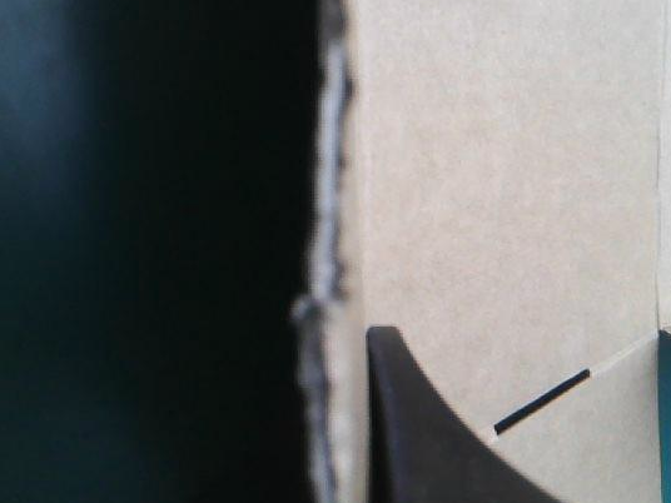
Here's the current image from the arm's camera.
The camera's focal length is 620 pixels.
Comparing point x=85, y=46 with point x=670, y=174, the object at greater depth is point x=670, y=174.
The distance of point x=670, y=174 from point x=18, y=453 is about 27 centimeters.
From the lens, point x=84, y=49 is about 17 centimeters away.
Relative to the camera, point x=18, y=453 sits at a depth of 18 centimeters.
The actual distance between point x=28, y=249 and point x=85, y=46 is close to 6 centimeters.
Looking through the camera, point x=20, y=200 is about 17 centimeters away.
